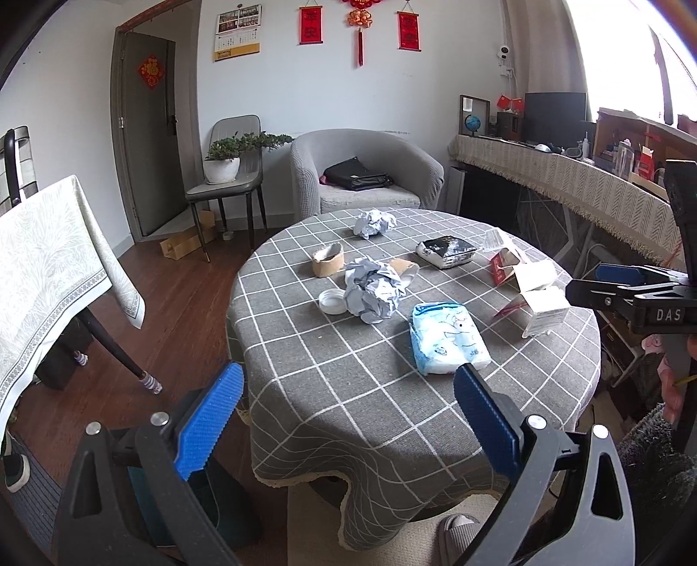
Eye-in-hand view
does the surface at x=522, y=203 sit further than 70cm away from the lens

yes

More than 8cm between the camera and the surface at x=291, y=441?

yes

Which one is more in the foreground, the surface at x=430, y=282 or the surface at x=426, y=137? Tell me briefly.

The surface at x=430, y=282 is in front.

